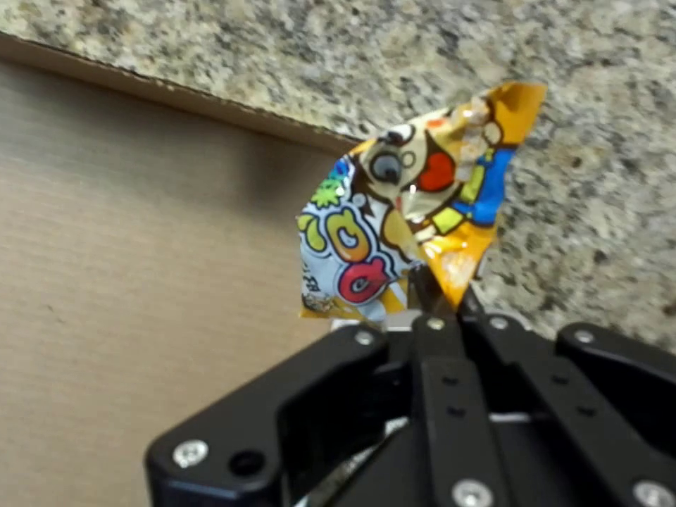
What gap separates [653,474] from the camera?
2.81 inches

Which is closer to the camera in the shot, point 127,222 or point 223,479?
point 223,479

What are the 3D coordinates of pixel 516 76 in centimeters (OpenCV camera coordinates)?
(9.9, -9.9, 28.5)

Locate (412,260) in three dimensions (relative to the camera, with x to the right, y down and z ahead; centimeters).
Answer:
(2.3, 0.2, 15.6)

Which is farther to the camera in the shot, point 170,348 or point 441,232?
point 170,348

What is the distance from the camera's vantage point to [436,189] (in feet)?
0.479

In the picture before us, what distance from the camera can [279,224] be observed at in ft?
0.928

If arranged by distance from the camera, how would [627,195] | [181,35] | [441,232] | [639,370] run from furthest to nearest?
[627,195], [181,35], [441,232], [639,370]

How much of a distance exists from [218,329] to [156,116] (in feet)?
0.386

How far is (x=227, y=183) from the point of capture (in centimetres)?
27.8

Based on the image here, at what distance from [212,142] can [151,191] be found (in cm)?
4.1

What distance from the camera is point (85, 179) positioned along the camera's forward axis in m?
0.271

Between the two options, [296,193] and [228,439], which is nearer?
[228,439]

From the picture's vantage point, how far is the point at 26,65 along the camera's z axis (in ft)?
0.858

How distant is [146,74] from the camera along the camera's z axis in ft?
0.878

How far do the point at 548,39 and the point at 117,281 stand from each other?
0.885 feet

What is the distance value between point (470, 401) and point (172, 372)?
0.754ft

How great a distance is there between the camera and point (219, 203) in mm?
279

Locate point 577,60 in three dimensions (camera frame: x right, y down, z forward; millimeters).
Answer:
(134, -108, 287)

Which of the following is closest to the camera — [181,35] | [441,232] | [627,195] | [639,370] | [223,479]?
[223,479]

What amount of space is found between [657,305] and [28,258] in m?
0.320

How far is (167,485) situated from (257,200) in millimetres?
212

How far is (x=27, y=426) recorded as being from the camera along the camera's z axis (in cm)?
28.3
